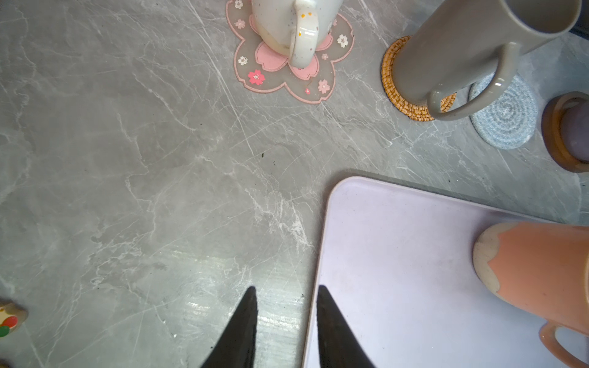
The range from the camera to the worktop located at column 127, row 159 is 21.0 cm.
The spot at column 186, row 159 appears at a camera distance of 21.8 cm.
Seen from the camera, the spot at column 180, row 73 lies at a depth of 22.6 cm.
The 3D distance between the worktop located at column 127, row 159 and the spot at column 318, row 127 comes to 20.5 cm.
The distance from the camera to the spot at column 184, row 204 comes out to 21.4 cm.
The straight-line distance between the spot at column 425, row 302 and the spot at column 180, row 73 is 36.8 cm.
